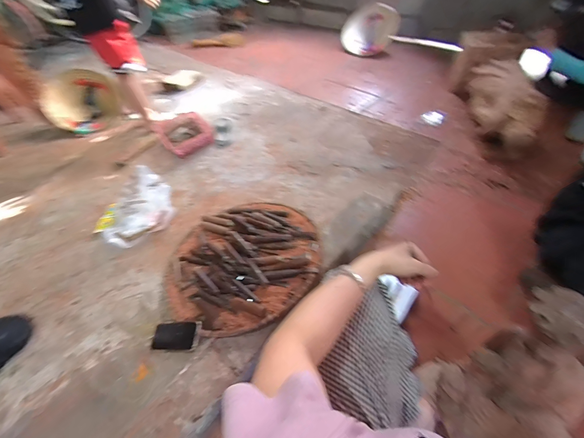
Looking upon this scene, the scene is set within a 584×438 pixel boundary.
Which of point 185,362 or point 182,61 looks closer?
point 185,362

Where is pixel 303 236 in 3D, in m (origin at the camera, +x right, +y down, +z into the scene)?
(0.038, 0.056, 0.897)

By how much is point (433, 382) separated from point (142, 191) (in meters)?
1.137

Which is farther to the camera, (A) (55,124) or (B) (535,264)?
(A) (55,124)

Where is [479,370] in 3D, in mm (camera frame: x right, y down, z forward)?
(351, 285, 525)

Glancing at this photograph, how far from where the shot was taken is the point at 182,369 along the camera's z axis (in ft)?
2.198

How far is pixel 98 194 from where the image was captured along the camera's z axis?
1.254 meters

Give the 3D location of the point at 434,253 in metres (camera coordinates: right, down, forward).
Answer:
(0.530, 0.128, 1.043)

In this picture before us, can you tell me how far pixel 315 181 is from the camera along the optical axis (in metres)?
1.208

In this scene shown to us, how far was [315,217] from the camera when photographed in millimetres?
1012

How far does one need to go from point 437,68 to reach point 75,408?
240.2 cm

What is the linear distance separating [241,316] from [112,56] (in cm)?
129.9

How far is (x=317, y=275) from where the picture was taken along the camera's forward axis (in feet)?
2.609

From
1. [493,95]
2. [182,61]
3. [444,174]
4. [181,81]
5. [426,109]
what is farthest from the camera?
[182,61]

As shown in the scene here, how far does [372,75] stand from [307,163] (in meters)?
1.260

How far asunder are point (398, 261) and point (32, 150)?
2.017m

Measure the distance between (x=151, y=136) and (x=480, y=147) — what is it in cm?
165.2

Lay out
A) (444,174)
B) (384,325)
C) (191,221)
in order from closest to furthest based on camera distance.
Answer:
1. (384,325)
2. (191,221)
3. (444,174)

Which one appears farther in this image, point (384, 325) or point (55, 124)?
point (55, 124)

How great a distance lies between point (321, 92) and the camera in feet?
6.340

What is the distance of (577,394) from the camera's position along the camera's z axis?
448 mm

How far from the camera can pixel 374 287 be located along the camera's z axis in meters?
0.491

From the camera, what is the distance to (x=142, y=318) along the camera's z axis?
74.6 centimetres
